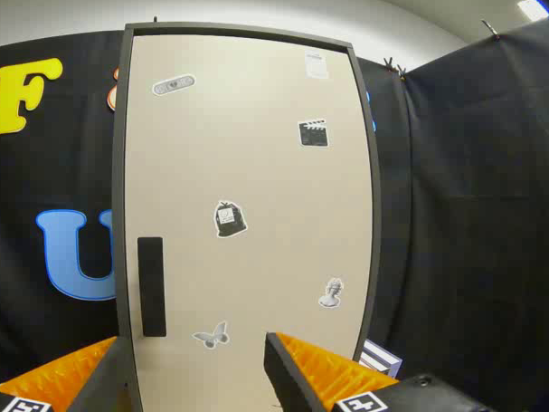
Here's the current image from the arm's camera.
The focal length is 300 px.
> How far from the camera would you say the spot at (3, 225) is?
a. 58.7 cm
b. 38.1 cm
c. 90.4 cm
a
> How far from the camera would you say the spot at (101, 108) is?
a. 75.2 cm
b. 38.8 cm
a
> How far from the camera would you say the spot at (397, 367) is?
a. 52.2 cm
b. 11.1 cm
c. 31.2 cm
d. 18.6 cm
a
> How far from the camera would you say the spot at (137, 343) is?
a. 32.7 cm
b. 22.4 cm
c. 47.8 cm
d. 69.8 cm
a
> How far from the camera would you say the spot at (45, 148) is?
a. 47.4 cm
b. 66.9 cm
b
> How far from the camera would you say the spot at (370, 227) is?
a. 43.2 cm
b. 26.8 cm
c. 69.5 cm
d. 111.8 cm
a
